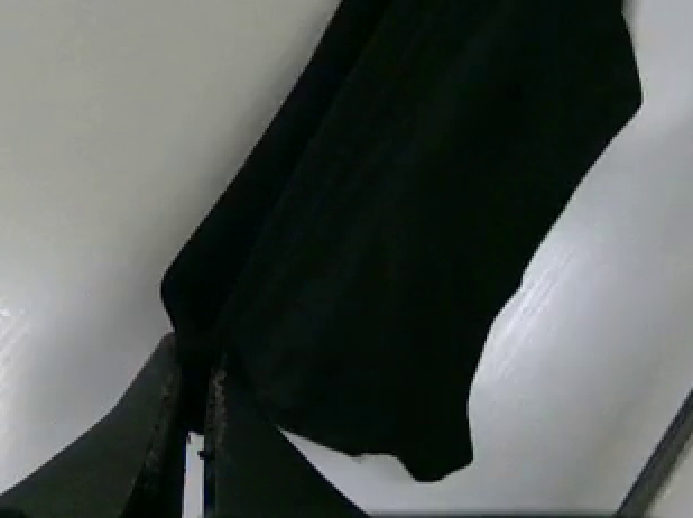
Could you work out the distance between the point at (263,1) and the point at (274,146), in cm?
7.5 cm
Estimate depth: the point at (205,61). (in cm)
42.0 cm
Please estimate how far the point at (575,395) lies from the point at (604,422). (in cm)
2.1 cm
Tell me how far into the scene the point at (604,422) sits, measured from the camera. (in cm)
46.7 cm
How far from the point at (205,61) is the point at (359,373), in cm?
16.6 cm
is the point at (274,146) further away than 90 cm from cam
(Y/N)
N
